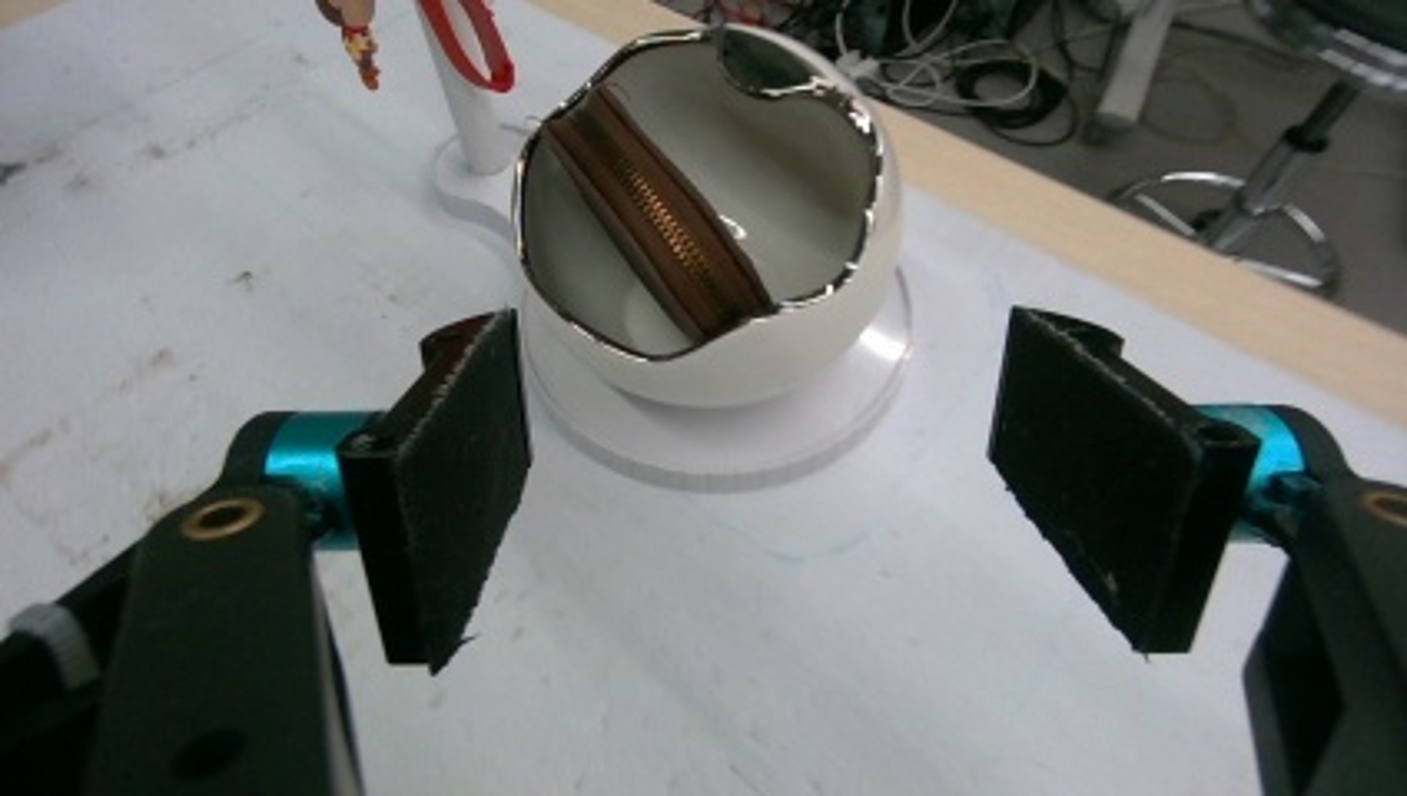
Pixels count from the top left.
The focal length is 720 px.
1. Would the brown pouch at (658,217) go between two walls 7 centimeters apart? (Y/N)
Y.
